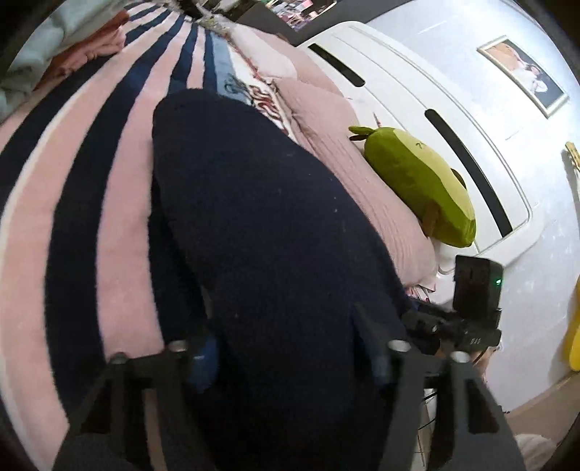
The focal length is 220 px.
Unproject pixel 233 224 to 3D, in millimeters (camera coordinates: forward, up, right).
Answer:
(108, 10, -28)

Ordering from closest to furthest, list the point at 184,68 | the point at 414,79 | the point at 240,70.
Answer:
the point at 184,68 < the point at 240,70 < the point at 414,79

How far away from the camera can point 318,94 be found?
0.520 metres

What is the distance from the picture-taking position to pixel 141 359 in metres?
0.065

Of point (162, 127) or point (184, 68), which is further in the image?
point (184, 68)

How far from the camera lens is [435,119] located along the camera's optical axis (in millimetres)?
587

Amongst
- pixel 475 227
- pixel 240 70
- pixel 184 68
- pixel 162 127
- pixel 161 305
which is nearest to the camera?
pixel 161 305

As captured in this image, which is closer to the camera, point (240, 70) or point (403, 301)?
point (403, 301)

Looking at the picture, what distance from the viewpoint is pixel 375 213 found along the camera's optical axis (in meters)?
0.333

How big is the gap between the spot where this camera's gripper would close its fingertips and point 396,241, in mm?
261

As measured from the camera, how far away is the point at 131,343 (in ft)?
0.267

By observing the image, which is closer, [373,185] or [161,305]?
[161,305]

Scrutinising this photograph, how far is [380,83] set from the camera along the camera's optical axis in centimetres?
69.7

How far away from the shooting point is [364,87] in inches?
28.90

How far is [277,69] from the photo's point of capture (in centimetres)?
55.5

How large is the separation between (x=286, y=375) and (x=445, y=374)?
0.218 feet

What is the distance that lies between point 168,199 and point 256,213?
56 mm

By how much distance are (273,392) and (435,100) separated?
3.214 feet

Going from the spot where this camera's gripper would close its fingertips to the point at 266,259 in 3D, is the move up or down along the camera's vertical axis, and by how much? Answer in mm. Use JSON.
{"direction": "up", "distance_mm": 27}

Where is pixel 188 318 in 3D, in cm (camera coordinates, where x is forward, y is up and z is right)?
(11.4, -4.3, -5.8)

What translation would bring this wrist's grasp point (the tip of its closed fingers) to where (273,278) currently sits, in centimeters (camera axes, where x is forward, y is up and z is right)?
(-3.0, 1.9, -0.7)

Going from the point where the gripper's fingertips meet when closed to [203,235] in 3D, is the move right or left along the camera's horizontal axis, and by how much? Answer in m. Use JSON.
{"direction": "left", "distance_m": 0.043}

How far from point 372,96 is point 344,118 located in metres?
0.393

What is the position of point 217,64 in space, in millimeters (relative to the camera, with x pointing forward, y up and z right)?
(376, 426, -171)

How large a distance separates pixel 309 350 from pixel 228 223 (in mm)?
72

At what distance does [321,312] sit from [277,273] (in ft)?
0.090

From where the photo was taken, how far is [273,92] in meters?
0.523
